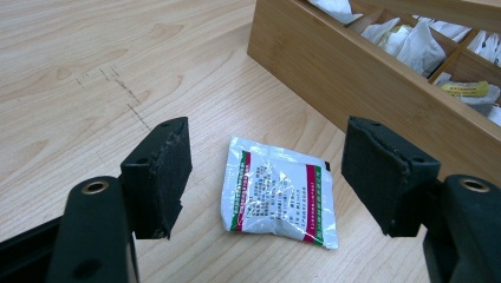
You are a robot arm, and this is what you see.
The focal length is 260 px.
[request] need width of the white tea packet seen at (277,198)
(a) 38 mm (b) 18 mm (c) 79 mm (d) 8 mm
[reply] (c) 79 mm
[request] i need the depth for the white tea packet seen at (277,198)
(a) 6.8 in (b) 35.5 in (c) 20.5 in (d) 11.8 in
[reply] (a) 6.8 in
